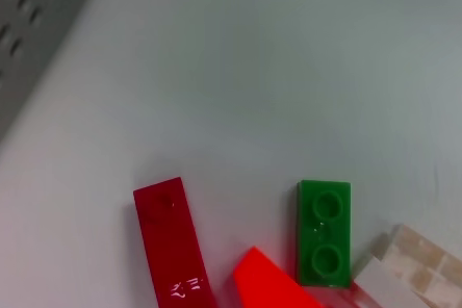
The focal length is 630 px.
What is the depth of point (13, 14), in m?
0.16
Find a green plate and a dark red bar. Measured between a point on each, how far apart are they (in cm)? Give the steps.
Green plate: at (325, 231), depth ≈ 19.0 cm
Dark red bar: at (176, 252), depth ≈ 18.4 cm
Offset across the image ≈ 4.4 cm
Depth offset = 19.0 - 18.4 = 0.6 cm
Straight-line distance = √(offset across the image² + depth offset²) = √(4.4² + 0.6²) = 4.4 cm
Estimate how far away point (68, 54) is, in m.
0.21
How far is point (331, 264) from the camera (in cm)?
18.8
